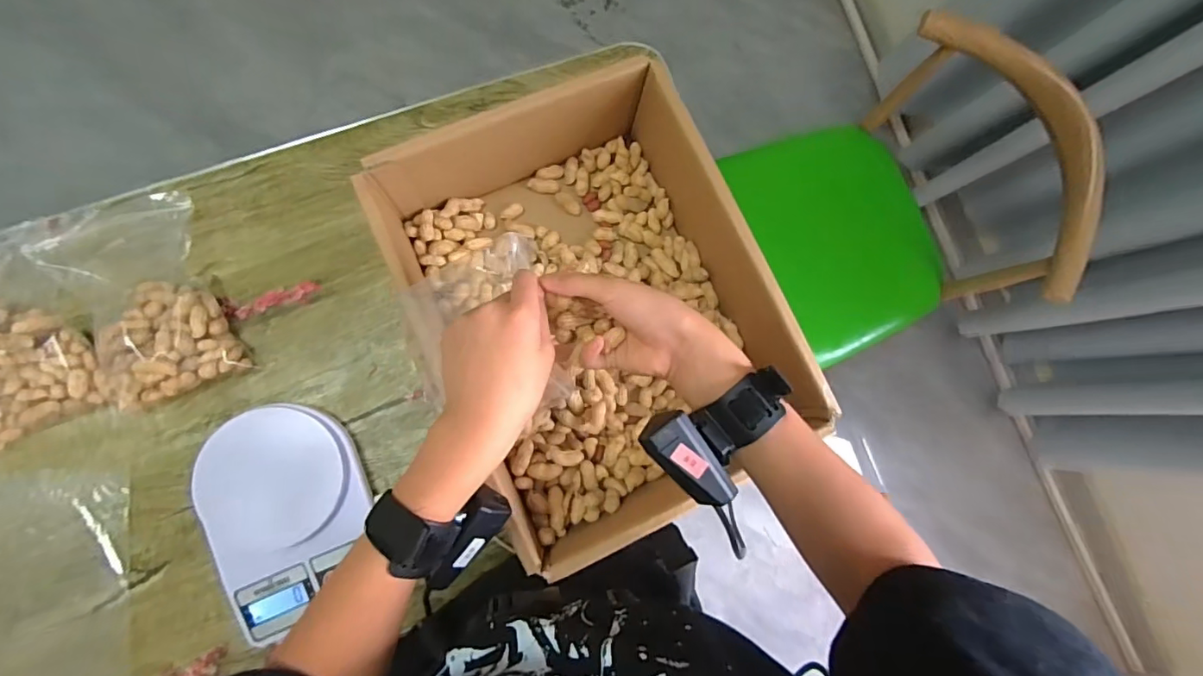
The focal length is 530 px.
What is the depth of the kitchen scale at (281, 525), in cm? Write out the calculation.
Opposite edges: (224, 422), (298, 619)
Actual size ≈ 20.7 cm
Apparent size = √((298 − 224)² + (619 − 422)²) = 210 px
Depth = focal length × actual size / apparent size = 530 × 20.7 / 210 = 52.2 cm
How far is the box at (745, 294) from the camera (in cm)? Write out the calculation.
Opposite edges: (507, 102), (689, 509)
Actual size ≈ 44.4 cm
Apparent size = √((689 − 507)² + (509 − 102)²) = 446 px
Depth = focal length × actual size / apparent size = 530 × 44.4 / 446 = 52.8 cm
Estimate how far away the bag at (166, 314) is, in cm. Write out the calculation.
Opposite edges: (115, 213), (183, 394)
Actual size ≈ 19.9 cm
Apparent size = √((183 − 115)² + (394 − 213)²) = 193 px
Depth = focal length × actual size / apparent size = 530 × 19.9 / 193 = 54.6 cm
